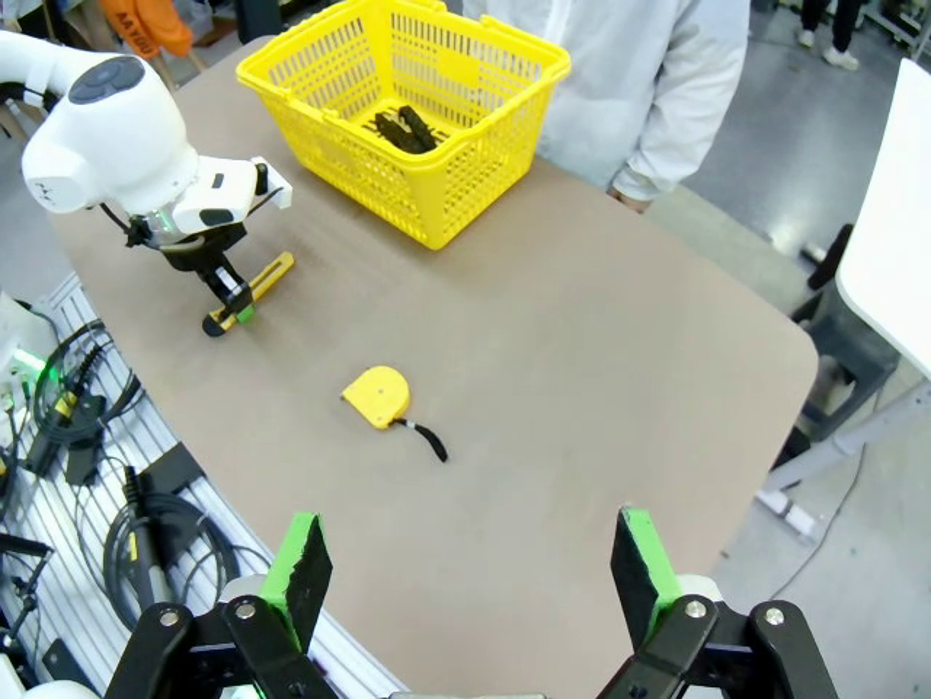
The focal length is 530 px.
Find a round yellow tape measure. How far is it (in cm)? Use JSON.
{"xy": [380, 393], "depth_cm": 53.4}
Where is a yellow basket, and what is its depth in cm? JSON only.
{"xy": [364, 58], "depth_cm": 68.3}
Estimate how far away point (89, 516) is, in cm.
64.6
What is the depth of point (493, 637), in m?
0.448
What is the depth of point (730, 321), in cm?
58.0
